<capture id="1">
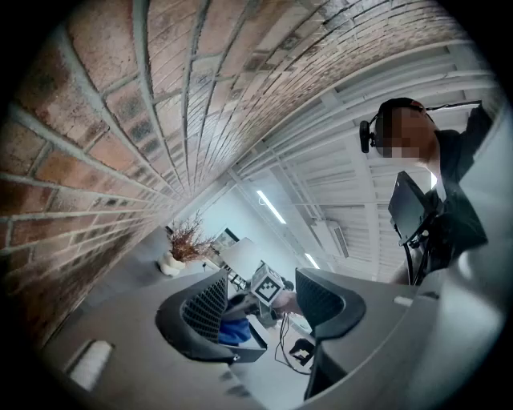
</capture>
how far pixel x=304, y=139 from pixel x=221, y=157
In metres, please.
1.10 m.
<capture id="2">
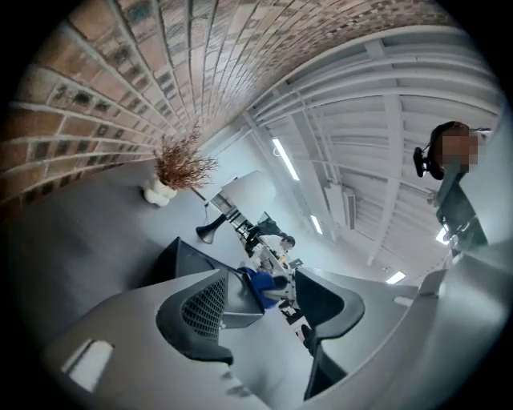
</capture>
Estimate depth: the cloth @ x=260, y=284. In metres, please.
0.36 m.
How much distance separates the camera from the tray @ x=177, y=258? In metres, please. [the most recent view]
0.19 m.
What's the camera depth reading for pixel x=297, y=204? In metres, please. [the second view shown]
4.14 m.
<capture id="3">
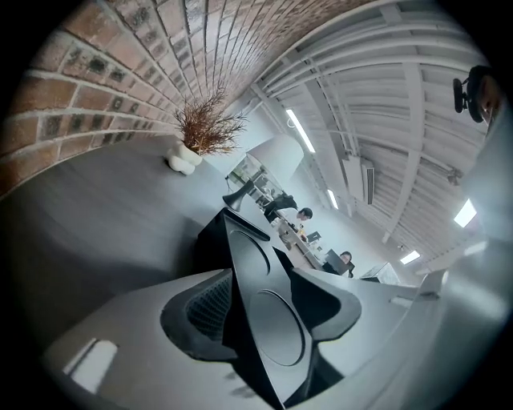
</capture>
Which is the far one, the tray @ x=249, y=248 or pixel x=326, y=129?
Pixel x=326, y=129.
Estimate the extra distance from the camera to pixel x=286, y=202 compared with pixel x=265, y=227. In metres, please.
1.87 m.
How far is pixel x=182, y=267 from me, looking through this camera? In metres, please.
0.14 m.
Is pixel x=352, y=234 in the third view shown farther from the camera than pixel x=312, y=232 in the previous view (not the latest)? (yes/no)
No.
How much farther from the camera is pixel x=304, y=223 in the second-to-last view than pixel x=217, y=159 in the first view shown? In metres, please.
3.50 m.
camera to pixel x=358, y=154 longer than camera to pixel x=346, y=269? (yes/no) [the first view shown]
No.
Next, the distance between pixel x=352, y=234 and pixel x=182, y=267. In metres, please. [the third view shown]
4.85 m.
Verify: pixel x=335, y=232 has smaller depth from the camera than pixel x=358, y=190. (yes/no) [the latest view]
No.
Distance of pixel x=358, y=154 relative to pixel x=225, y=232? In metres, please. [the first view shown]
3.81 m.
